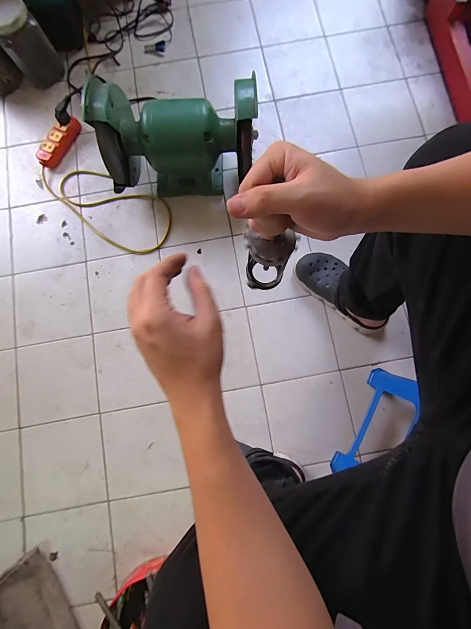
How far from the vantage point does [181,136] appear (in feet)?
2.156

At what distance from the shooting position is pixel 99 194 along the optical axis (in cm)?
85.3

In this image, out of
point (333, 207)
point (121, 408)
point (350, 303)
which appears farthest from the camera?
point (121, 408)

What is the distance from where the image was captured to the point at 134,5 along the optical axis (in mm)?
923

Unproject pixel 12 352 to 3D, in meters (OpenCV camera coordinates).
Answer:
(-0.569, 0.096, 0.771)

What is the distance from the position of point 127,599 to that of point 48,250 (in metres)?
0.857

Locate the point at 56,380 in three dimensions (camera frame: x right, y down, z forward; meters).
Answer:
(-0.443, 0.164, 0.746)

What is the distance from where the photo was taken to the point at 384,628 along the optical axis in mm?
239

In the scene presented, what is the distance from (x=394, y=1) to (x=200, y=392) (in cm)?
134.2

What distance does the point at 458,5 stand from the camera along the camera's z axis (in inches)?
31.69

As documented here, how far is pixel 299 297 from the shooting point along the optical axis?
77.8 centimetres

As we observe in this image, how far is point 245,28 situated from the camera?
919 mm

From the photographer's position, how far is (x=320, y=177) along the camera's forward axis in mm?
213

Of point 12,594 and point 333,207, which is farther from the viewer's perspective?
point 12,594

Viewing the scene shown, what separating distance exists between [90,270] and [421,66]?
44.29 inches

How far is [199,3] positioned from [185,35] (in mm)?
138

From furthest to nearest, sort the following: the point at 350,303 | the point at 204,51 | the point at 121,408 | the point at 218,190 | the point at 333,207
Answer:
1. the point at 204,51
2. the point at 218,190
3. the point at 121,408
4. the point at 350,303
5. the point at 333,207

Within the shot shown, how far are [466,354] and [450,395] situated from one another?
52mm

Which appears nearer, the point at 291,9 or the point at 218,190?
the point at 218,190

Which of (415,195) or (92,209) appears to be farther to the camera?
(92,209)

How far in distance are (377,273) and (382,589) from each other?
0.417 metres

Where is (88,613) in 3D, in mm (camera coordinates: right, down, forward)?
(-316, 645, 653)

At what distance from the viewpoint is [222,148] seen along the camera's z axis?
27.49 inches
